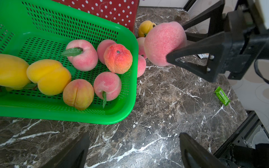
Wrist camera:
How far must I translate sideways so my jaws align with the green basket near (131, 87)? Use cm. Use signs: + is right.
-0.5
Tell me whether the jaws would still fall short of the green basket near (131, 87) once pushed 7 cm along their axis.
Yes
